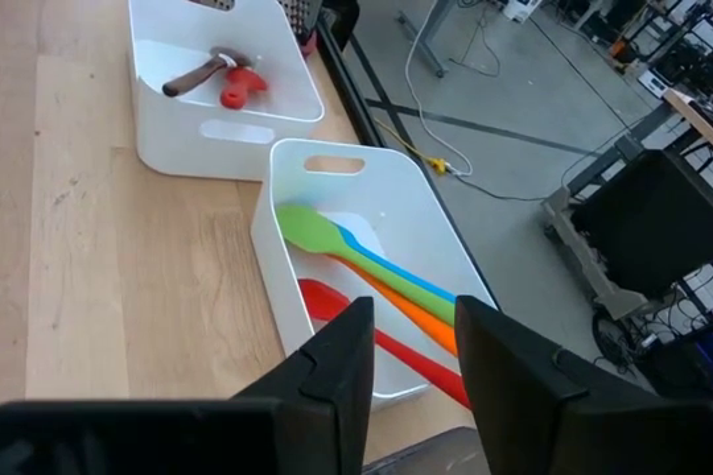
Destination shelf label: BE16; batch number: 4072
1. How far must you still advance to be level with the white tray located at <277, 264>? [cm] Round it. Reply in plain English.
About 18 cm.
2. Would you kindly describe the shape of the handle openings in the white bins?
Elongated ovals with rounded ends
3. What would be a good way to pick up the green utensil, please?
Grip it gently by its handle
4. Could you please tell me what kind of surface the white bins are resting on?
A light wooden tabletop
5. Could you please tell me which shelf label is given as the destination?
BE16
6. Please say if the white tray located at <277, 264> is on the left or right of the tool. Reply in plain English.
Left, I think.
